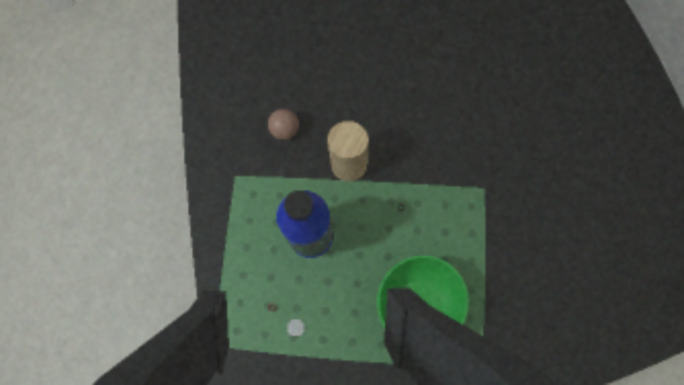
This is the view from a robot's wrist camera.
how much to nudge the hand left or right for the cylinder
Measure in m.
About 0.072 meters right.

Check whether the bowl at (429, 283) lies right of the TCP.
Yep

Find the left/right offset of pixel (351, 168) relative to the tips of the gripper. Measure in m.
Approximately 0.079 meters right.

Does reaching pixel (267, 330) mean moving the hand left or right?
Left, I think.

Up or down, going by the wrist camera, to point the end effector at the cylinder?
Up, as the camera sees it.

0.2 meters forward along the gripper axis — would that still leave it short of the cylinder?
Yep

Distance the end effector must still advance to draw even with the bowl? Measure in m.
Approx. 0.352 meters.

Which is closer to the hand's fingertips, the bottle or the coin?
The bottle is the nearer one.

